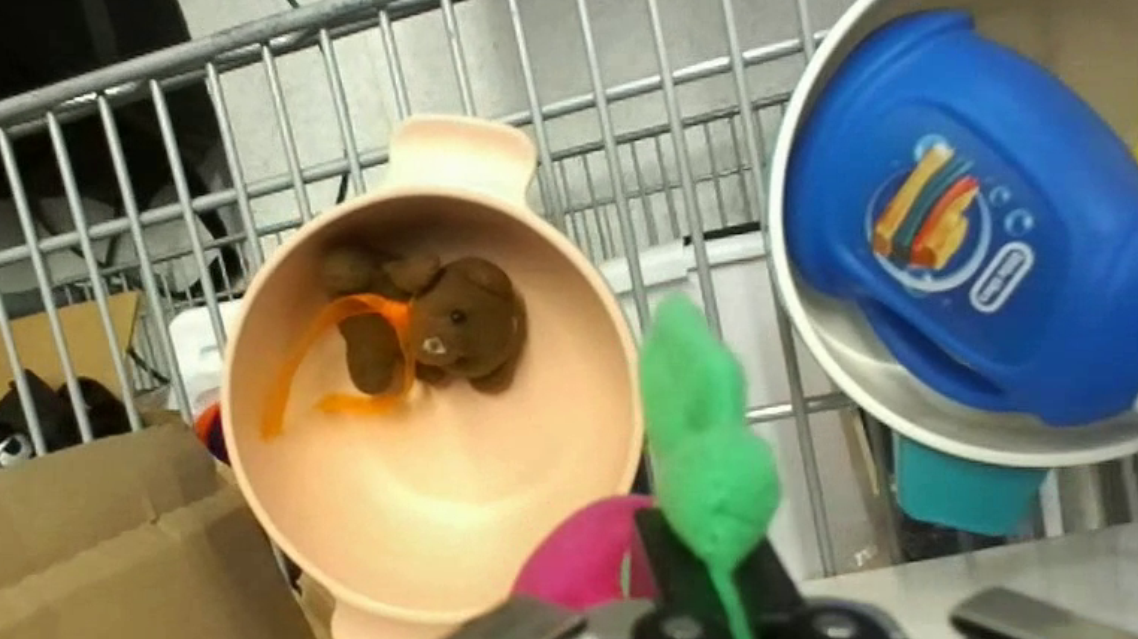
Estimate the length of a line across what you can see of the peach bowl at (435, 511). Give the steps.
Physical size: about 11.9 cm
Edge pixels: (242, 490), (597, 275)
Size in pixels = sqrt((597 - 242)^2 + (490 - 275)^2) = 415 px
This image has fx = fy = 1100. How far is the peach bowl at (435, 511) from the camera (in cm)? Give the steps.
Distance = focal length * physical size / size in pixels = 1100 * 11.9 / 415 = 31.5 cm
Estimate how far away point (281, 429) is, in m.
0.332
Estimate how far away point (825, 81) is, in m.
0.260
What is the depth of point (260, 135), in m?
1.079
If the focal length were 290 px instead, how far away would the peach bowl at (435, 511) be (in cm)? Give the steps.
Distance = focal length * physical size / size in pixels = 290 * 11.9 / 415 = 8.3 cm
